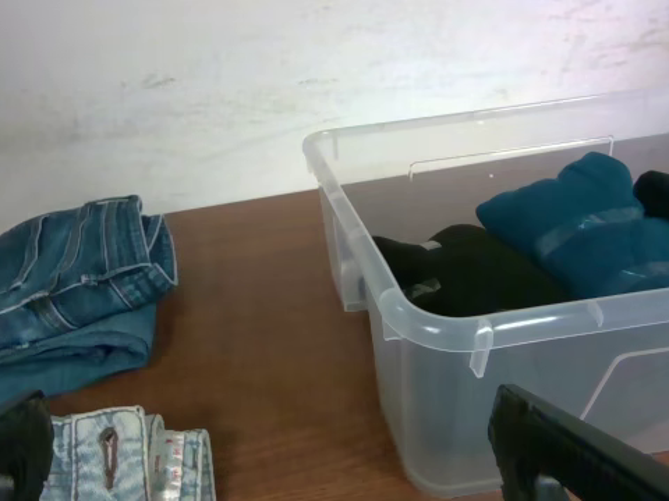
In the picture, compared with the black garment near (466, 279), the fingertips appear lower.
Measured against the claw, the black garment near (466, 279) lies right.
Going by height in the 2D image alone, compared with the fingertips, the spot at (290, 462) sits lower.
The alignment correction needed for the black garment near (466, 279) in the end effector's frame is 5.2 in to the right and 3.2 in down.
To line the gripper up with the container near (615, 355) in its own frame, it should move 5.7 in to the right and 2.0 in down.
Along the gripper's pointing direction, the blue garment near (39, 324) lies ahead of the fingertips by 8.3 in.
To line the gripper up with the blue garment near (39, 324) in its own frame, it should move 7.0 in to the left and 5.0 in down.
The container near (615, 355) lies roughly 6.8 in from the fingertips.
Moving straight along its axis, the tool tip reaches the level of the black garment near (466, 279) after 7.8 in.
